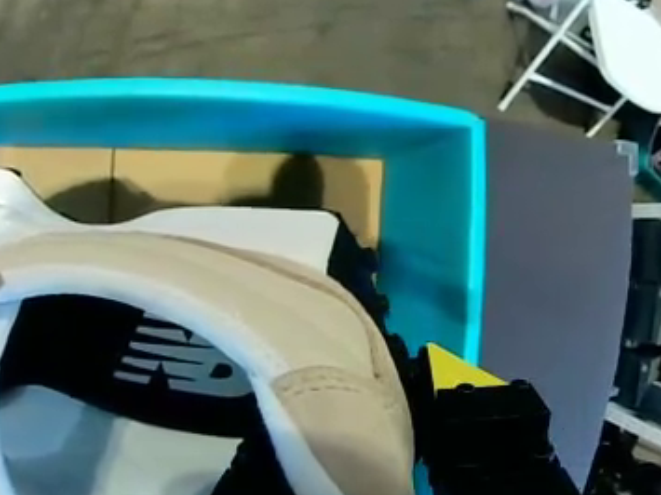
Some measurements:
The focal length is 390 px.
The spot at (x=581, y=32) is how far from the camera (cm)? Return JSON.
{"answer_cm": 115.7}
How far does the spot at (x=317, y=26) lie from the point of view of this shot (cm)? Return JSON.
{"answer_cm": 100.9}
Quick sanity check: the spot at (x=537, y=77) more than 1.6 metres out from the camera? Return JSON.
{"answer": false}
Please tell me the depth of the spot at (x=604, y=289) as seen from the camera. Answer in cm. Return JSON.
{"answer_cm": 36.5}
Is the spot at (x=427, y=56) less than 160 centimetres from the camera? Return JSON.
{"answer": true}
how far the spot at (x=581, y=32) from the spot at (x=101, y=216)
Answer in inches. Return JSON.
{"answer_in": 66.5}
